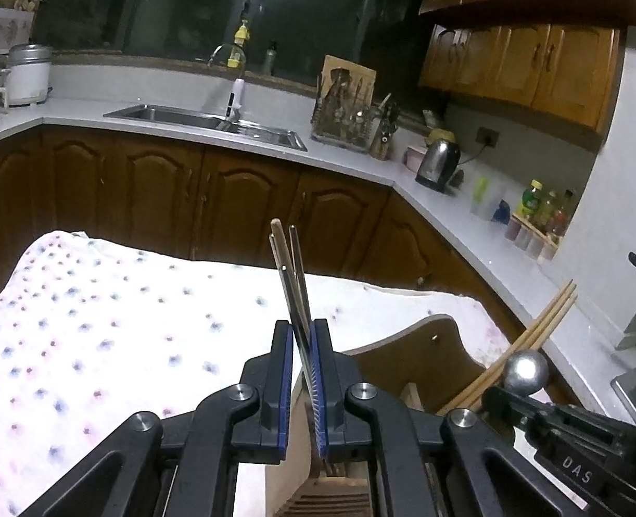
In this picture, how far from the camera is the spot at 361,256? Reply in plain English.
Roughly 1.5 metres.
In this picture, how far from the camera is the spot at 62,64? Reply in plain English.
Roughly 1.1 metres.
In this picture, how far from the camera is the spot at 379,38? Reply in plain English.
Roughly 1.6 metres.
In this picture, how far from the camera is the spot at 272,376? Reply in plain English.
Roughly 0.1 metres.
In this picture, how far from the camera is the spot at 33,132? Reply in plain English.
Roughly 0.8 metres.
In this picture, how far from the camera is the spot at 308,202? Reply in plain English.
Roughly 1.3 metres.
